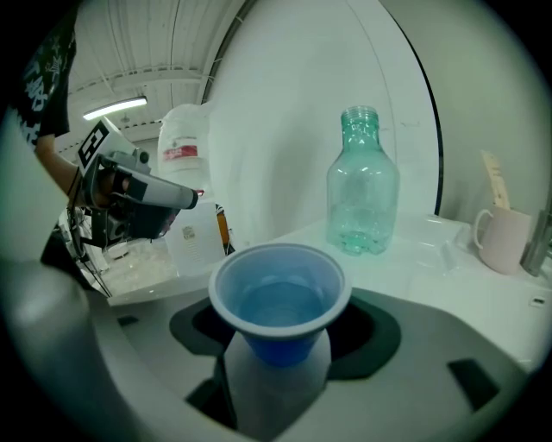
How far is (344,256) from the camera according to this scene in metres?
0.201

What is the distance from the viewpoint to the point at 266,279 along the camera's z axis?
0.112 m

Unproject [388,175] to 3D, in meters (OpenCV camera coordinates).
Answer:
(0.158, -0.063, 0.150)

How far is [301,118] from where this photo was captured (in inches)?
15.44

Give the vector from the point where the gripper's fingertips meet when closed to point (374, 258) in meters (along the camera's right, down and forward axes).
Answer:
(0.163, 0.011, 0.074)

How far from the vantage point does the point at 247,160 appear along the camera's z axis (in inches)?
30.43

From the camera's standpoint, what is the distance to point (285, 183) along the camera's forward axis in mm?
542

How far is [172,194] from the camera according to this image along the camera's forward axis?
0.384ft

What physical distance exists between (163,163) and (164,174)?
0.185ft

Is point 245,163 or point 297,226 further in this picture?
point 245,163

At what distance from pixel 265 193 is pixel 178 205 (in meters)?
0.582

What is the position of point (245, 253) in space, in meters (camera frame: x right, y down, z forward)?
(-0.028, 0.028, 0.103)

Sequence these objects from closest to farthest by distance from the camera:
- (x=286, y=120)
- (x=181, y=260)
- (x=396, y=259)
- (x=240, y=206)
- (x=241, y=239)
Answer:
(x=396, y=259)
(x=286, y=120)
(x=181, y=260)
(x=240, y=206)
(x=241, y=239)

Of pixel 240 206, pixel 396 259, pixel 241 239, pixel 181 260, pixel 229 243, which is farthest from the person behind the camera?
pixel 229 243

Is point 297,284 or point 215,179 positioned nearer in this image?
point 297,284

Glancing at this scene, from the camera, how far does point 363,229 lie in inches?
7.61

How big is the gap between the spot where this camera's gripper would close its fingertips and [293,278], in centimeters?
2.0

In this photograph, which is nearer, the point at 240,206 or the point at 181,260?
the point at 181,260

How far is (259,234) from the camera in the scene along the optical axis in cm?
86.1

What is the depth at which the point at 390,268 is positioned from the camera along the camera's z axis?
0.153 m

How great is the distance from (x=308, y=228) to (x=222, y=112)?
147.4 centimetres

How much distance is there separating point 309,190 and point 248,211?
0.579 metres

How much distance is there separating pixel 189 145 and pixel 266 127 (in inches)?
15.31

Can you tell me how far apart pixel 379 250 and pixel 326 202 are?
24.2 centimetres

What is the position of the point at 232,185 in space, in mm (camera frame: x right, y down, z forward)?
(-417, -307, 1110)

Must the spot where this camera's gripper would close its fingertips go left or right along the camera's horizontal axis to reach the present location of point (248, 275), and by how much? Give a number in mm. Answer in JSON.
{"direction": "left", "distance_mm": 18}

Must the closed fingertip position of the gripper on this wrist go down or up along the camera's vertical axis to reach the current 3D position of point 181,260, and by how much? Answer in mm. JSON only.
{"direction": "down", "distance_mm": 156}
